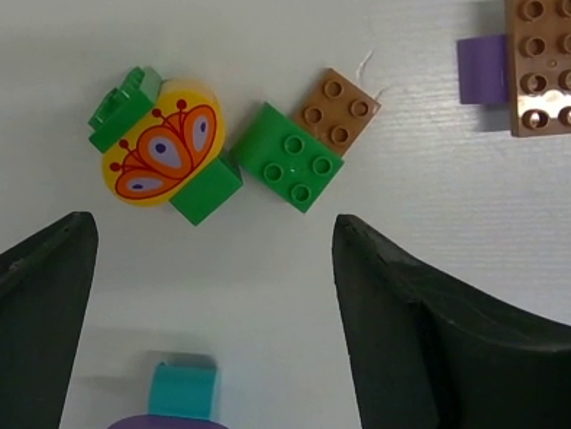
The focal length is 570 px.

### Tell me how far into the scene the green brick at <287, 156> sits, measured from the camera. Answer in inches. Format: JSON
{"estimate_in": 10.4}

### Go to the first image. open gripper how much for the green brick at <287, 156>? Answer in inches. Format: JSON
{"estimate_in": 1.2}

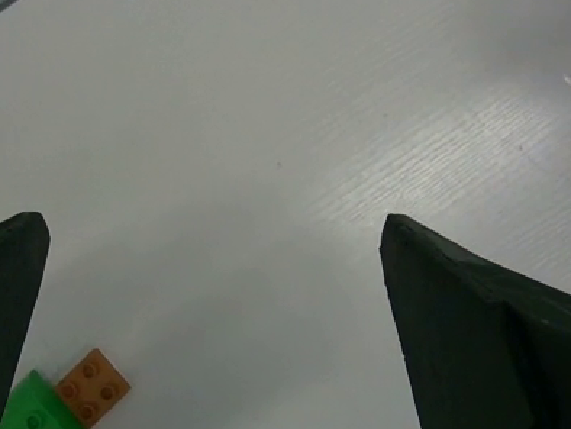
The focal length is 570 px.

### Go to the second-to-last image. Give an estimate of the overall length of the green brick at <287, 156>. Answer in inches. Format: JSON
{"estimate_in": 1.8}

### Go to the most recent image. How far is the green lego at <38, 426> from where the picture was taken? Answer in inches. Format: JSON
{"estimate_in": 11.8}

